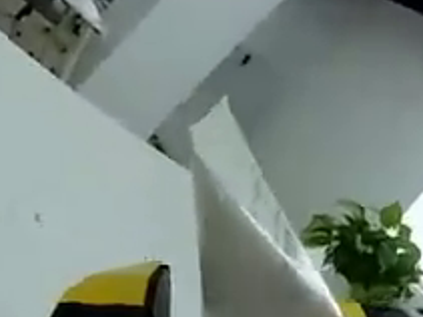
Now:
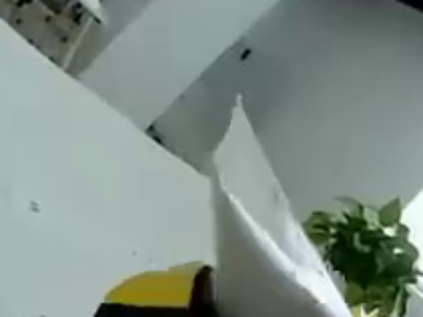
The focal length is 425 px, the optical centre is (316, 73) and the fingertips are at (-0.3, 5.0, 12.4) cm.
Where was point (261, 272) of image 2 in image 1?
[238, 245]
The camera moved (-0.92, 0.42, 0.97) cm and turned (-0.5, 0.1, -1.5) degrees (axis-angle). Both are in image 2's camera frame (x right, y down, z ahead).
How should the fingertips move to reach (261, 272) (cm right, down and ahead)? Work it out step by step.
Same point in image 1: (238, 245)
Lens distortion: too large to triangulate
Estimated depth ≈ 8.4 cm
Right of the camera ≈ -1.2 cm
Down from the camera ≈ 4.3 cm
Offset = (right, down, depth) − fingertips = (-1.2, 4.3, 8.4) − (-0.3, 5.0, 12.4) = (-0.9, -0.7, -4.0) cm
Would closing now pinch that exact spot? maybe
